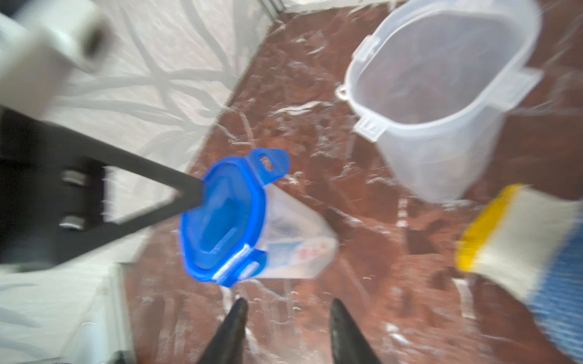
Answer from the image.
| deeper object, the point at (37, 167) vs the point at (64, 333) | the point at (64, 333) |
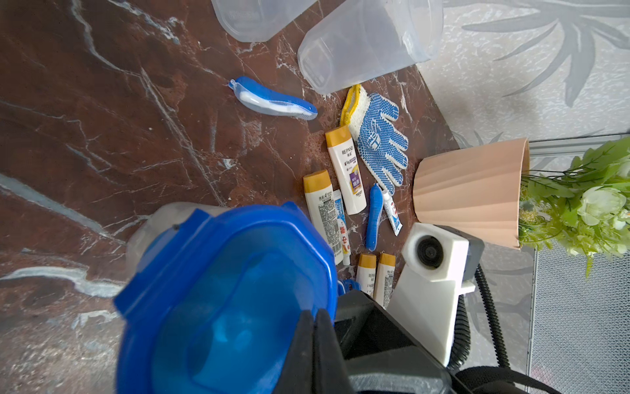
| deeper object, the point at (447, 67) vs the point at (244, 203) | the point at (447, 67) |
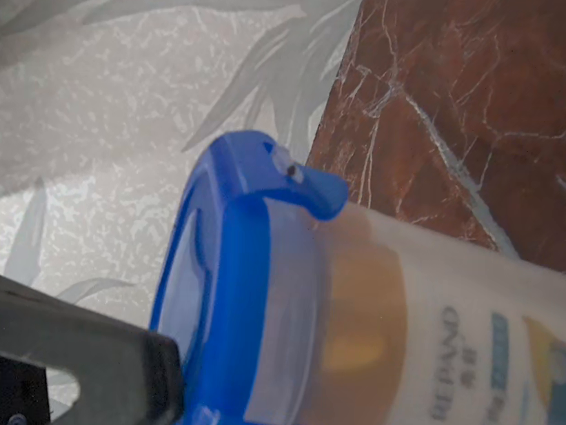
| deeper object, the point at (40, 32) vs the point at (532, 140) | the point at (40, 32) |
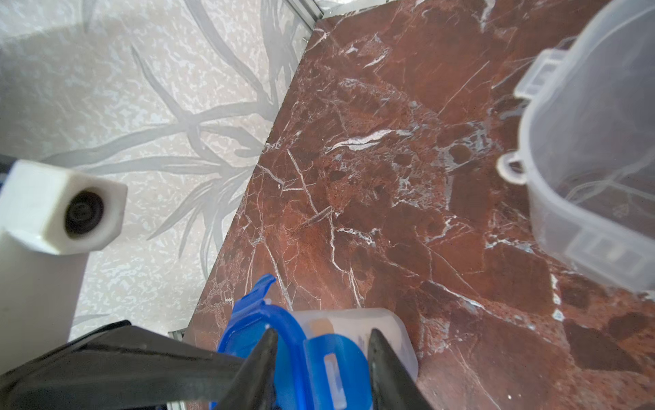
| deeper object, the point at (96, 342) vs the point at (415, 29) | the point at (415, 29) |
